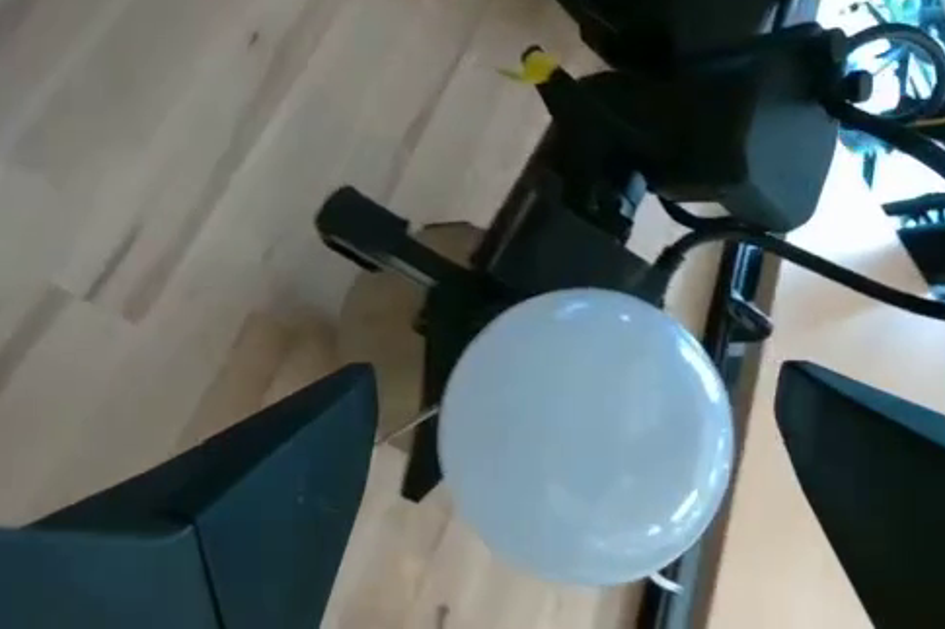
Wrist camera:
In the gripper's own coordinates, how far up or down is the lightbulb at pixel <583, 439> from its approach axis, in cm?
2.2 cm down in the wrist view.

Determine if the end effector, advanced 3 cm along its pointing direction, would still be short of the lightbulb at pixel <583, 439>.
nope

